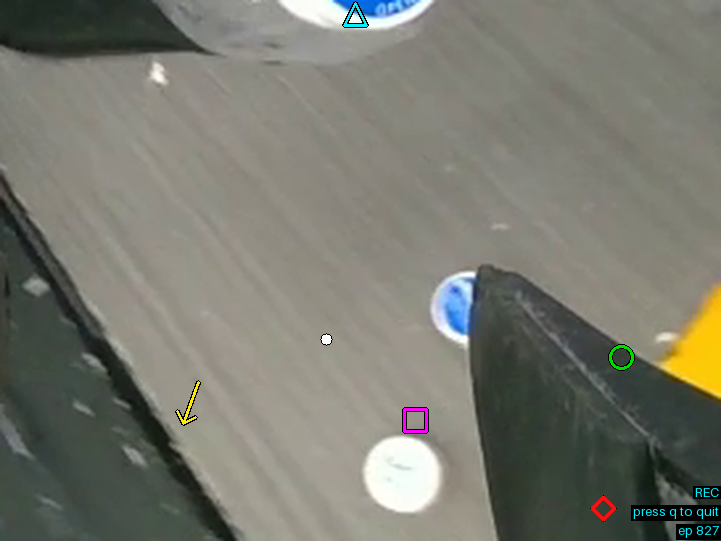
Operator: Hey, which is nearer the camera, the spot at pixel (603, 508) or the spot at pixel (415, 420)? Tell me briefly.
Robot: The spot at pixel (603, 508), I think.
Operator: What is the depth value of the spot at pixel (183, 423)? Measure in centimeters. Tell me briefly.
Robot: Close to 52.7 cm.
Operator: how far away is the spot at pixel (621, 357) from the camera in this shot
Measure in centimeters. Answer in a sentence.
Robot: Its depth is about 11.0 cm.
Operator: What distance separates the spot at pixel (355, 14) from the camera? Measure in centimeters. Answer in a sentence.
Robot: It's about 19.6 cm away.
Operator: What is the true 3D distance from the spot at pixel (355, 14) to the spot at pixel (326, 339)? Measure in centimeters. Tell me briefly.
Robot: Around 32.2 cm, point to point.
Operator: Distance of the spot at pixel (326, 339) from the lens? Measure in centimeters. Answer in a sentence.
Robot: The camera is 50.9 cm from the spot at pixel (326, 339).
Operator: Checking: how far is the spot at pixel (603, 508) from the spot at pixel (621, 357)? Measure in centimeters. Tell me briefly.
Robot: Best guess: 2.0 cm.
